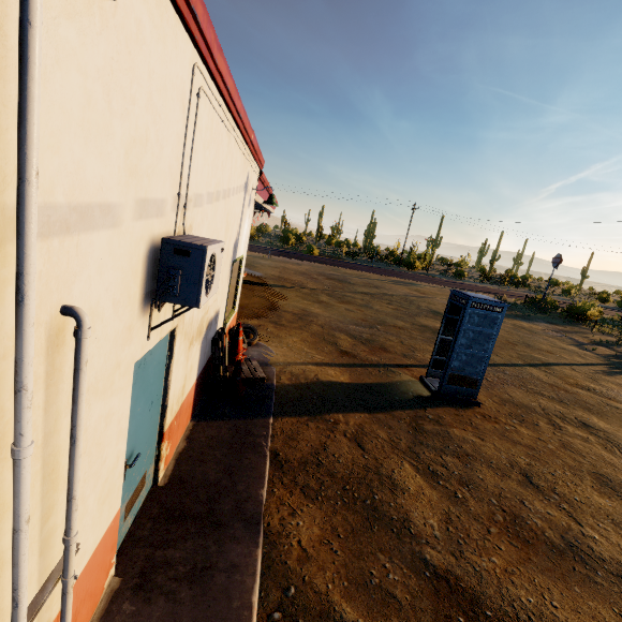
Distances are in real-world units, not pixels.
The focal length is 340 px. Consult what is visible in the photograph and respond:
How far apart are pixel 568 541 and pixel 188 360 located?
601 cm

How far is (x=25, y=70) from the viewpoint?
3.57 ft

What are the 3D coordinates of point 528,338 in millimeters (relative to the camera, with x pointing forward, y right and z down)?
(18042, 11216, 1402)

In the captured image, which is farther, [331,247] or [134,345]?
[331,247]

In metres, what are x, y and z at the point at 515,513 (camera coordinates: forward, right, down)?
(5.37, 3.11, 3.09)

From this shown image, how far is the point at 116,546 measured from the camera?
10.5 feet

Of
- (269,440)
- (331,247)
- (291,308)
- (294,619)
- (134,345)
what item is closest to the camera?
(134,345)

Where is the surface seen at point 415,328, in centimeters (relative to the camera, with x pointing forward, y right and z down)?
(1577, 474, 79)

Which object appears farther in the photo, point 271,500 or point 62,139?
point 271,500

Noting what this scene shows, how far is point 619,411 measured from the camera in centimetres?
1064

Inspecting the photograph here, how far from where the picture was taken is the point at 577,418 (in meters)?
9.42

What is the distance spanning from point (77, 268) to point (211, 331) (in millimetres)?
4657

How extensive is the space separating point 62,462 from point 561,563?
19.6 ft

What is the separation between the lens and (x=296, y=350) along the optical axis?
33.5 feet

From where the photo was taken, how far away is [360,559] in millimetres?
4080

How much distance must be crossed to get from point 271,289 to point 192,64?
1582 cm

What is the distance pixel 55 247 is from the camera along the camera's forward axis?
156cm

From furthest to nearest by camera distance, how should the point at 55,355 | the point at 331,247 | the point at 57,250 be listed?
the point at 331,247 → the point at 55,355 → the point at 57,250

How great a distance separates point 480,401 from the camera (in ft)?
30.3

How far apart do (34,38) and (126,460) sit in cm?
326

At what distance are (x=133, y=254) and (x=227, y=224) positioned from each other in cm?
371

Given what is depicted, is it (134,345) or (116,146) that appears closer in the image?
(116,146)

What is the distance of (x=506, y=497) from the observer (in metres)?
5.71
